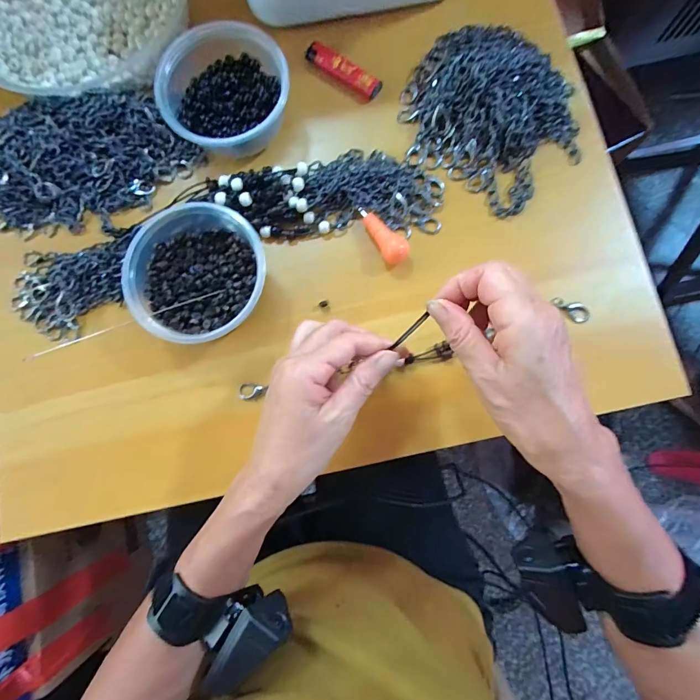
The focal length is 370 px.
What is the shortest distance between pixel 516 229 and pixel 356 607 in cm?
35.8

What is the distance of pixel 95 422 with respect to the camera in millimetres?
326

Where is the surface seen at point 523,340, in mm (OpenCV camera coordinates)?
(95, -5, 204)

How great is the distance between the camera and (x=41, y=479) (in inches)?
12.89

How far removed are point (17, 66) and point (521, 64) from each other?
47.0 centimetres

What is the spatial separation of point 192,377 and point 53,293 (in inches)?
5.88

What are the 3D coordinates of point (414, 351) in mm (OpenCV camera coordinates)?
(56, 1, 322)

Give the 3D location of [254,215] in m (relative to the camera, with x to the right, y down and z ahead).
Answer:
(-0.084, -0.118, 0.327)

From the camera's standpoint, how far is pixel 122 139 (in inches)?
13.23

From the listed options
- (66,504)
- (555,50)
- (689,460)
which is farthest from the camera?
(689,460)

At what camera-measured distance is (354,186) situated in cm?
32.8

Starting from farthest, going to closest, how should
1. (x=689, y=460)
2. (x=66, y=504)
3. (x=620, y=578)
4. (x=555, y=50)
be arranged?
(x=689, y=460), (x=555, y=50), (x=66, y=504), (x=620, y=578)

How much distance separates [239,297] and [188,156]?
15.9 cm

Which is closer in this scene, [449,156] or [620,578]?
[620,578]

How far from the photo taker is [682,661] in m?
0.219

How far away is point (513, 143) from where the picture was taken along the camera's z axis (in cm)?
32.4

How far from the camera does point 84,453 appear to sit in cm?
32.6

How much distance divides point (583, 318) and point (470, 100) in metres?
0.211

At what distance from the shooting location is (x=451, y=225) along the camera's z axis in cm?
33.7

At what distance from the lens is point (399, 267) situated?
0.329 meters

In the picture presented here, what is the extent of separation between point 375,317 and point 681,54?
996 millimetres

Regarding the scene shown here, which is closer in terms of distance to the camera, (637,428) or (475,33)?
(475,33)

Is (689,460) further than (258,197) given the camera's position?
Yes
